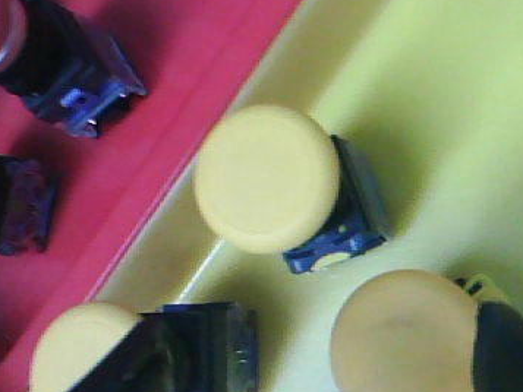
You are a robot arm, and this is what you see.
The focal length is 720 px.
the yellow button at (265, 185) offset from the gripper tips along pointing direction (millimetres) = 71
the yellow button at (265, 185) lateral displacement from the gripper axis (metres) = 0.016 to the left
